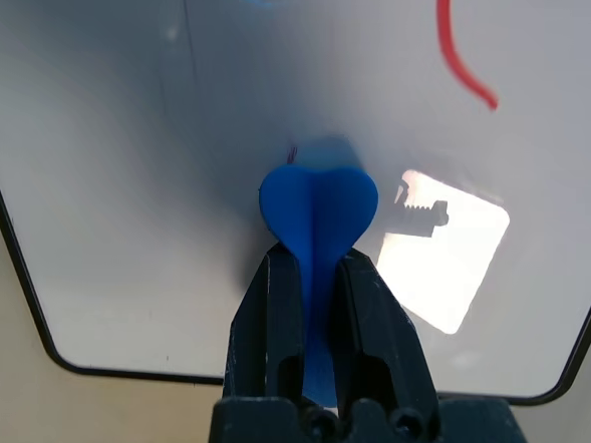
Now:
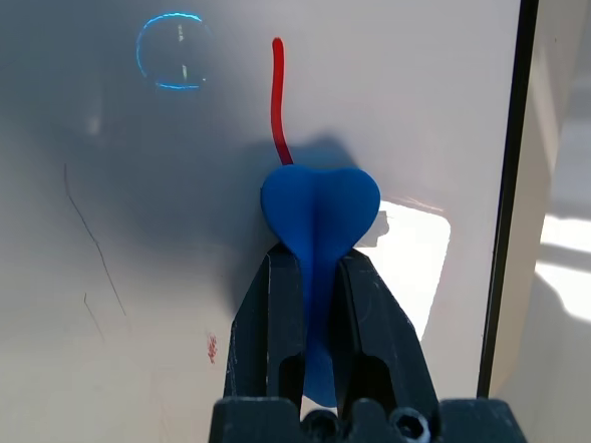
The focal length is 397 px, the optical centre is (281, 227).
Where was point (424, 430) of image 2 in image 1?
on the gripper
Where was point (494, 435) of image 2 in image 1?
on the gripper
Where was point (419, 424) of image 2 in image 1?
on the gripper
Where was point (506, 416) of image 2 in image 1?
on the gripper
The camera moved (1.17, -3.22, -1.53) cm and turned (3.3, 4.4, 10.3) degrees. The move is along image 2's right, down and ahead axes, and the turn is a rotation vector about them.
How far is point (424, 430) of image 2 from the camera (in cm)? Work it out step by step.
In image 1: it moves with the camera, so can't triangulate
Depth by eye ≈ 6.0 cm
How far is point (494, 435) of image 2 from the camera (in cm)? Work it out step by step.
In image 1: it moves with the camera, so can't triangulate
Depth by eye ≈ 5.9 cm
